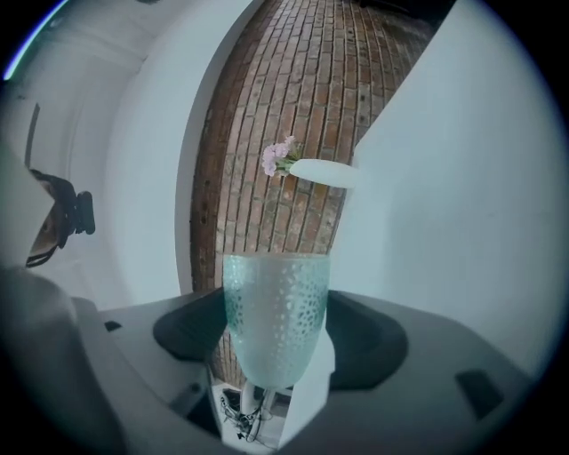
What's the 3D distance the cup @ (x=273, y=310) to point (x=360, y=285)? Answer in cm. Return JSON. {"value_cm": 20.9}
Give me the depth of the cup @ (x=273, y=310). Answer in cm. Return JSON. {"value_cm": 6.6}
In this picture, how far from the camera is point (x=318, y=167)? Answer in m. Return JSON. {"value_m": 0.361}
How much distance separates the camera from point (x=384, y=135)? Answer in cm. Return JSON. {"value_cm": 19.4}
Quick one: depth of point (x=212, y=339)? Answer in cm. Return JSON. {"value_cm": 6.4}
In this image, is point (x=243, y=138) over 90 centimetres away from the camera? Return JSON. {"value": false}
